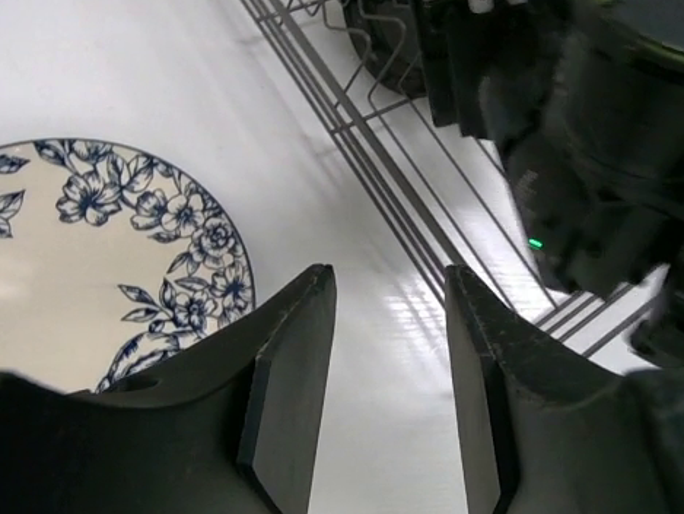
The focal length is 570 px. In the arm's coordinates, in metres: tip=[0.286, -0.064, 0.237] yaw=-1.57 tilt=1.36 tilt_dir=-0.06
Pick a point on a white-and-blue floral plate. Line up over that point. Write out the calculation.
White-and-blue floral plate: at (89, 260)
Going straight down, the gripper lands at: (298, 401)
Error right in the picture ≈ -0.131 m
Error up in the picture ≈ 0.074 m
Picture right, in the arm's axes = (cos(yaw), sin(yaw)) = (cos(-1.57), sin(-1.57)) = (0.001, -1.000)
Picture up, in the arm's axes = (-sin(yaw), cos(yaw)) = (1.000, 0.001)
Move = error right * picture right + error up * picture up = -0.131 * (0.001, -1.000) + 0.074 * (1.000, 0.001) = (0.074, 0.131) m
Goal = tip + move = (0.286, -0.064) + (0.074, 0.131) = (0.360, 0.067) m
Distance to move = sqrt(0.074^2 + 0.131^2) = 0.150 m
Lined up before moving (within 0.02 m)? 0.150 >= 0.02, so no
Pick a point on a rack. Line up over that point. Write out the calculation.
Rack: at (432, 181)
Going straight down, the gripper lands at: (298, 401)
Error right in the picture ≈ 0.087 m
Error up in the picture ≈ 0.162 m
Picture right, in the arm's axes = (cos(yaw), sin(yaw)) = (cos(-1.57), sin(-1.57)) = (0.001, -1.000)
Picture up, in the arm's axes = (-sin(yaw), cos(yaw)) = (1.000, 0.001)
Move = error right * picture right + error up * picture up = 0.087 * (0.001, -1.000) + 0.162 * (1.000, 0.001) = (0.162, -0.087) m
Goal = tip + move = (0.286, -0.064) + (0.162, -0.087) = (0.448, -0.151) m
Distance to move = sqrt(0.162^2 + (-0.087)^2) = 0.184 m
Lined up before moving (within 0.02 m)? 0.184 >= 0.02, so no
